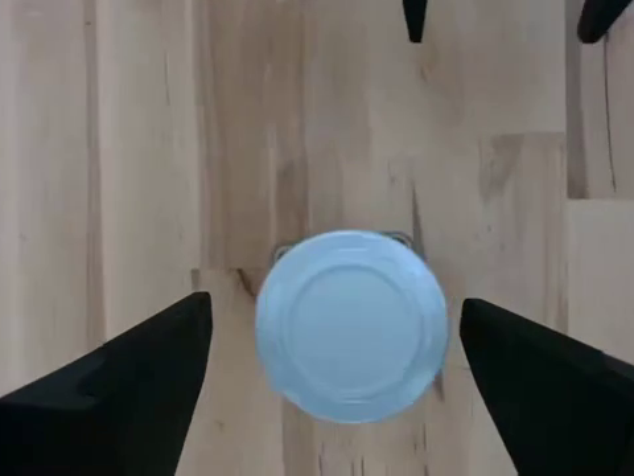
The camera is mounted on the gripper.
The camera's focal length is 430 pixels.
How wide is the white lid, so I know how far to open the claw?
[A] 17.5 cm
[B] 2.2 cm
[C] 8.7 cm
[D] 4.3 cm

[D] 4.3 cm

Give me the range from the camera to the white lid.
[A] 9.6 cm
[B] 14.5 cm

[A] 9.6 cm

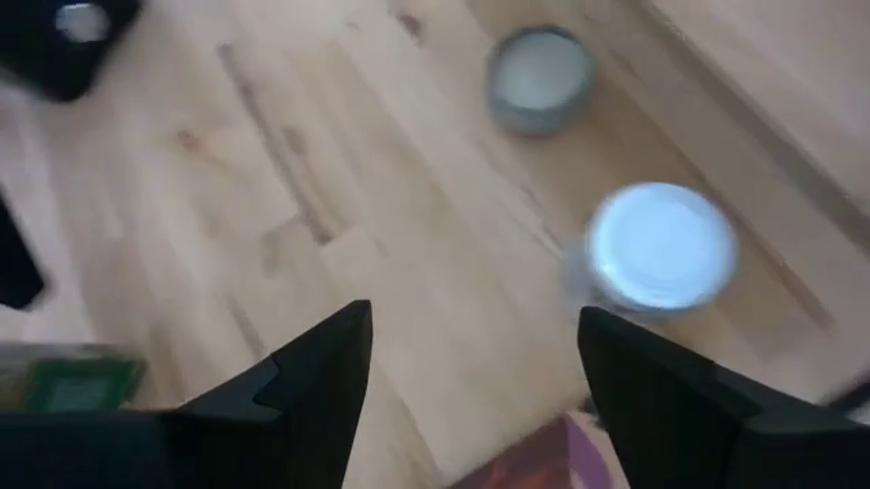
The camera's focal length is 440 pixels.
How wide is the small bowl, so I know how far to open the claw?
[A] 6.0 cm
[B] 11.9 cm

[A] 6.0 cm

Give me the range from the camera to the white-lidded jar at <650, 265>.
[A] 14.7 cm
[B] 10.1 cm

[A] 14.7 cm

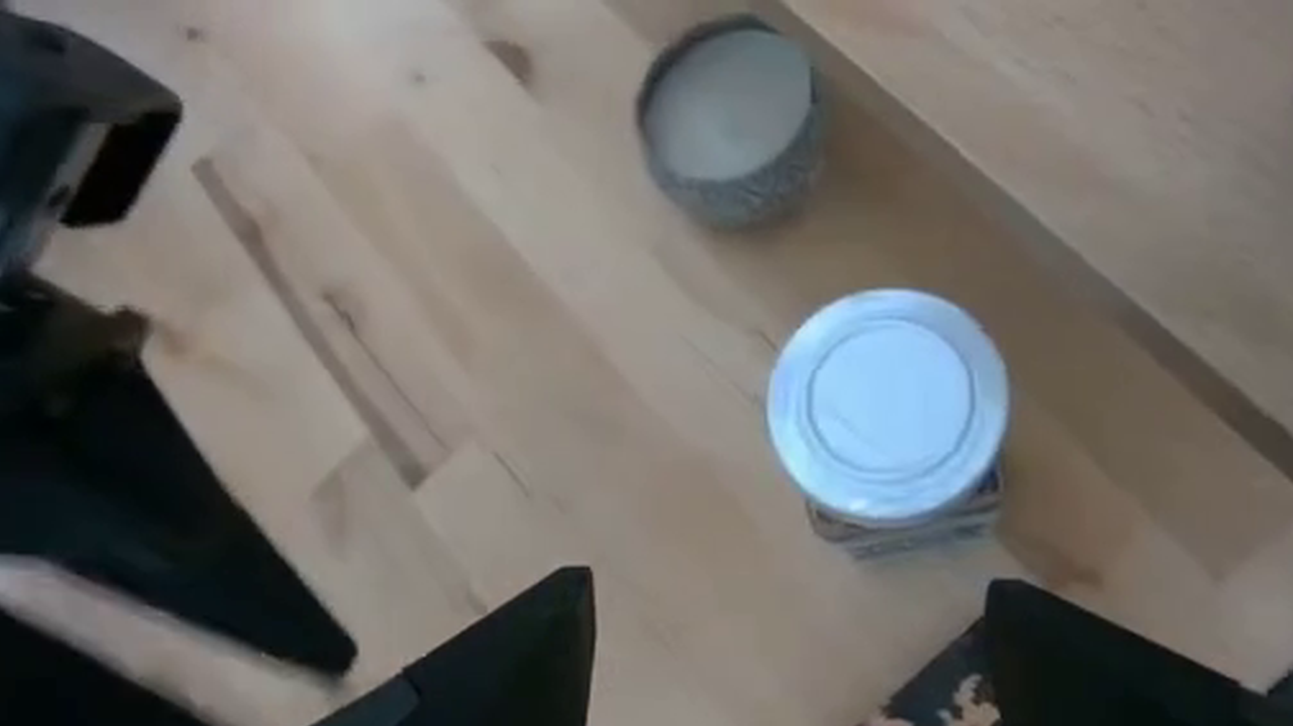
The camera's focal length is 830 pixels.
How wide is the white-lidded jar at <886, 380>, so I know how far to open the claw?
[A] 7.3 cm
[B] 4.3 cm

[B] 4.3 cm

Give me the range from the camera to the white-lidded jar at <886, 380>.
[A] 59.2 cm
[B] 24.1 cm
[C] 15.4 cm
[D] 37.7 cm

[C] 15.4 cm

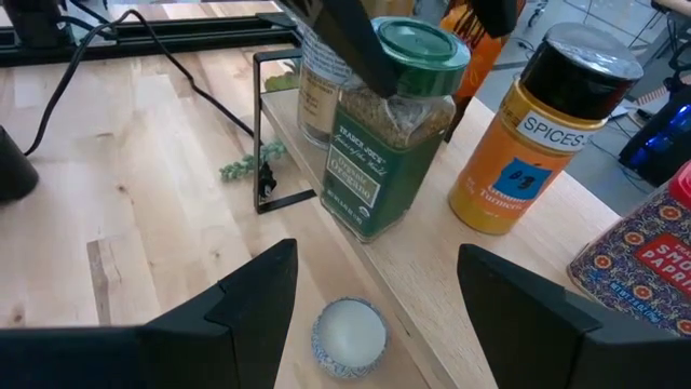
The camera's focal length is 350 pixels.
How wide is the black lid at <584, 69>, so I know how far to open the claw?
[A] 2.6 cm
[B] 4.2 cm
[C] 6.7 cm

[B] 4.2 cm

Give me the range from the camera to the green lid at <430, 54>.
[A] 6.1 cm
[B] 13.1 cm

[B] 13.1 cm

